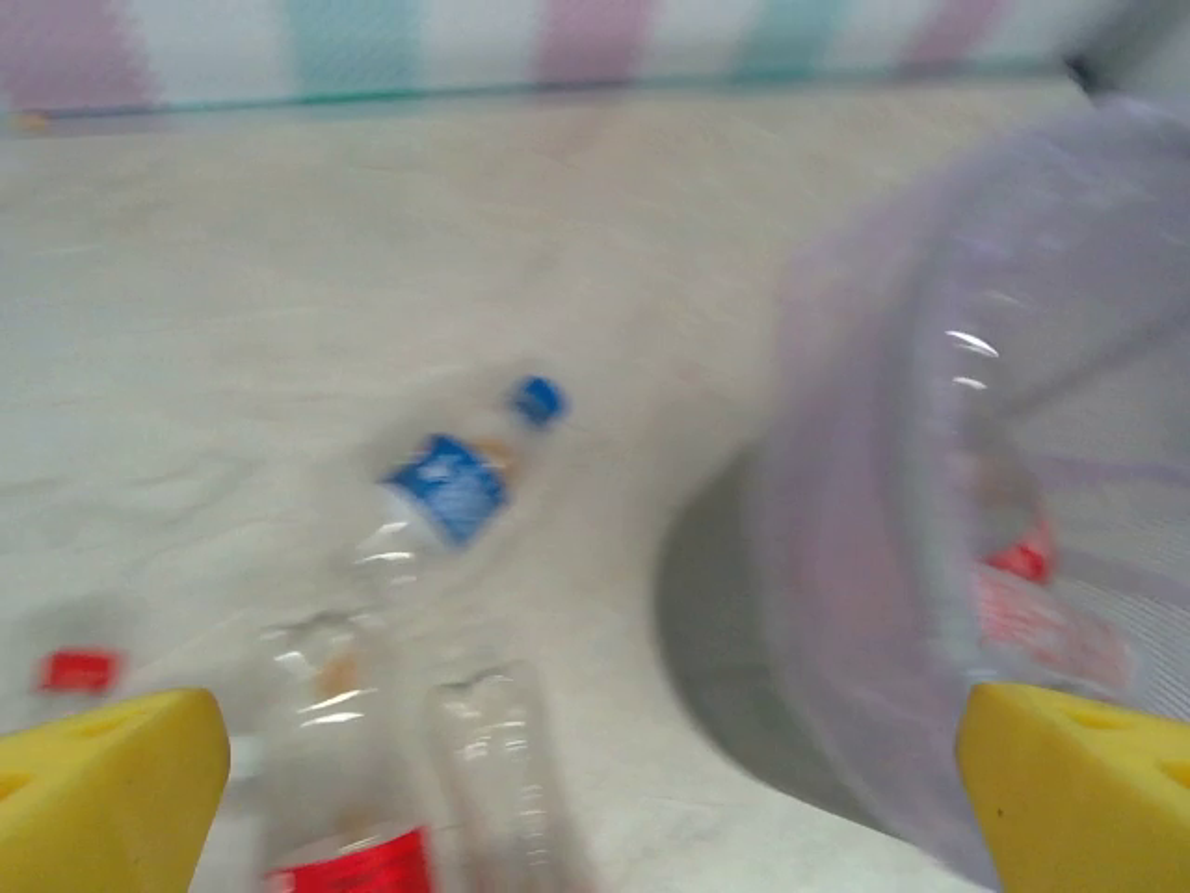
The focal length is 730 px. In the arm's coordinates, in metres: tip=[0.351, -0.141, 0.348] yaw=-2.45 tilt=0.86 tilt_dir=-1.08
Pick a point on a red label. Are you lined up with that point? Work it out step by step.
Red label: at (395, 866)
Going straight down, the gripper lands at: (442, 739)
Gap right in the image ≈ -0.020 m
Gap up in the image ≈ -0.052 m
Image right, in the arm's axes = (cos(yaw), sin(yaw)) = (cos(-2.45), sin(-2.45)) = (-0.770, -0.638)
Image up, in the arm's axes = (-sin(yaw), cos(yaw)) = (0.638, -0.770)
Move = gap right × image right + gap up × image up = -0.020 × (-0.770, -0.638) + (-0.052) × (0.638, -0.770) = (-0.018, 0.053) m
Target = tip + move = (0.351, -0.141) + (-0.018, 0.053) = (0.333, -0.088) m
Distance to move = √((-0.018)² + 0.053²) = 0.056 m
Lined up (within 0.02 m)? 0.056 ≥ 0.02, so no
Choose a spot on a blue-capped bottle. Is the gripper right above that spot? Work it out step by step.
Blue-capped bottle: at (452, 488)
Going straight down, the gripper lands at: (442, 739)
Gap right in the image ≈ -0.006 m
Gap up in the image ≈ 0.120 m
Image right, in the arm's axes = (cos(yaw), sin(yaw)) = (cos(-2.45), sin(-2.45)) = (-0.770, -0.638)
Image up, in the arm's axes = (-sin(yaw), cos(yaw)) = (0.638, -0.770)
Move = gap right × image right + gap up × image up = -0.006 × (-0.770, -0.638) + 0.120 × (0.638, -0.770) = (0.081, -0.089) m
Target = tip + move = (0.351, -0.141) + (0.081, -0.089) = (0.432, -0.230) m
Distance to move = √(0.081² + (-0.089)²) = 0.120 m
Lined up (within 0.02 m)? 0.120 ≥ 0.02, so no
